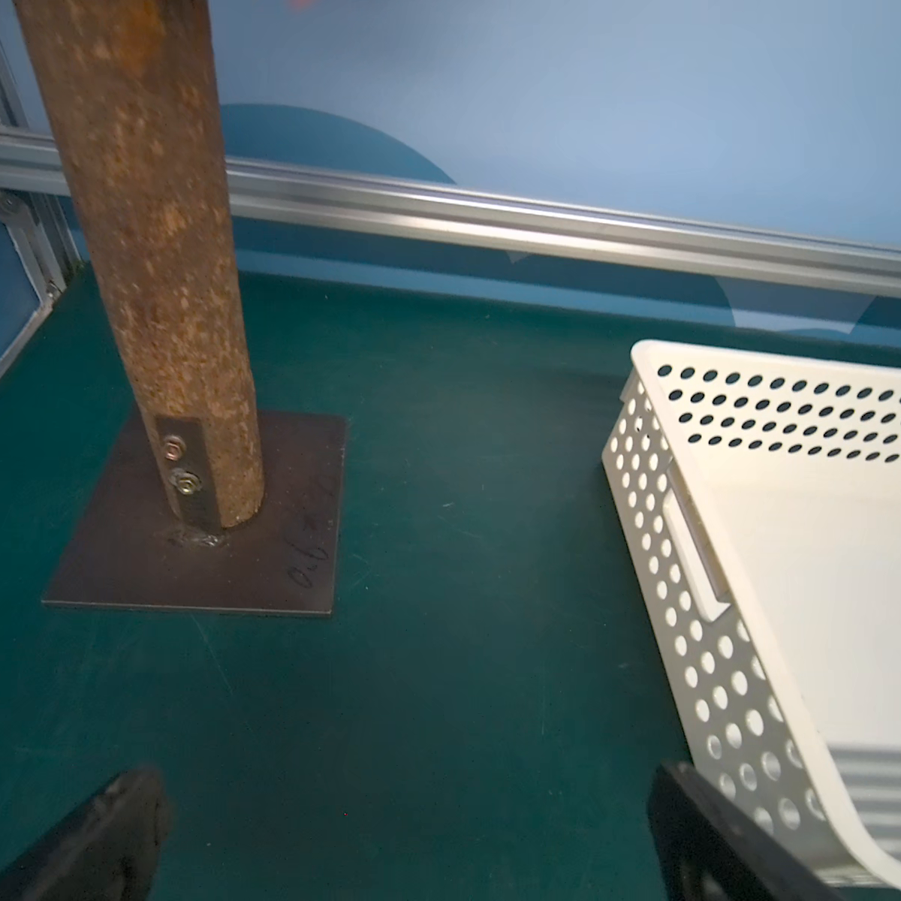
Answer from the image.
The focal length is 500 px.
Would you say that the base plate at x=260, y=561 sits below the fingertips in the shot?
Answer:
No.
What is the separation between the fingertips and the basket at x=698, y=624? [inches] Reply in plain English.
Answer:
The Euclidean distance from the gripper fingertips to the basket at x=698, y=624 is 6.9 in.
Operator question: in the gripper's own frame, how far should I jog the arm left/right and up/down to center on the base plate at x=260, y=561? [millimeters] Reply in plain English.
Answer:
The in-plane displacement from the gripper axis to the base plate at x=260, y=561 amounts to 78 mm left and 62 mm down.
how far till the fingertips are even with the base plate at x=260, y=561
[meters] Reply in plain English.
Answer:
The forward offset of the base plate at x=260, y=561 from the gripper's fingertips along the gripper's axis is 0.156 m.
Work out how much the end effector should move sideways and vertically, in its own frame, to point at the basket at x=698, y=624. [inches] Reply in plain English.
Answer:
The alignment correction needed for the basket at x=698, y=624 in the gripper's own frame is 4.9 in right and 2.3 in down.
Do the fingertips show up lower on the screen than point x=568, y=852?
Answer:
No.
